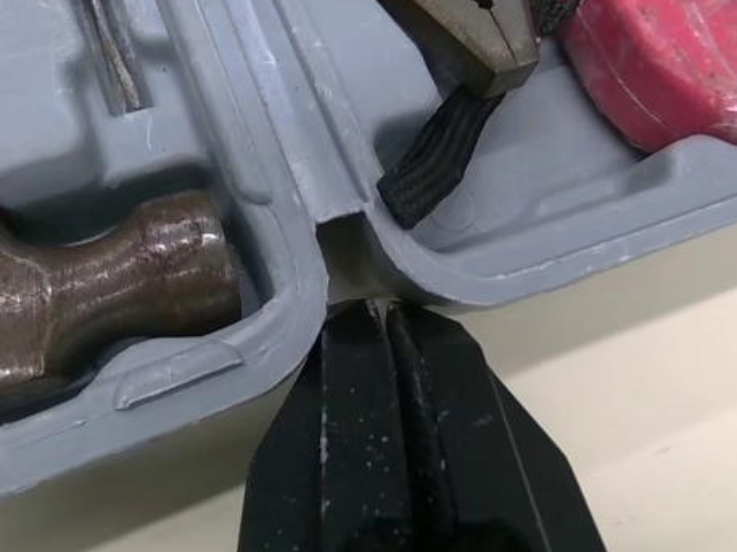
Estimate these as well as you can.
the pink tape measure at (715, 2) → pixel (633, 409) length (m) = 0.069
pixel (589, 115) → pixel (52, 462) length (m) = 0.101
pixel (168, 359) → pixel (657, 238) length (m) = 0.070
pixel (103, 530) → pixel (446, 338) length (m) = 0.056
